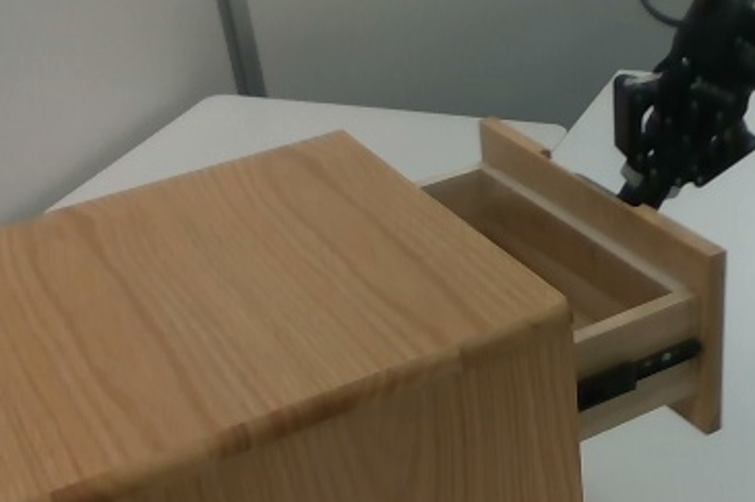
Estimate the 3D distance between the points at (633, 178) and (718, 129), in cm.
7.2
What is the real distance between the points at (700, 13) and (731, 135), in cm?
10.6
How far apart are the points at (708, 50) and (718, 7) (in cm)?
2.9
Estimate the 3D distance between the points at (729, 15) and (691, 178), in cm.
13.2
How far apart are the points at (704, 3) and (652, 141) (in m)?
0.104
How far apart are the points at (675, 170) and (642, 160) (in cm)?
3.2
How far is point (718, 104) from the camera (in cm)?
92.3
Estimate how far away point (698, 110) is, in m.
0.910
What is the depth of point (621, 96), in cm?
90.1
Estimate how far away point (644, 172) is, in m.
0.938
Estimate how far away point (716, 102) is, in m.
0.922
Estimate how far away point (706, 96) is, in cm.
91.5
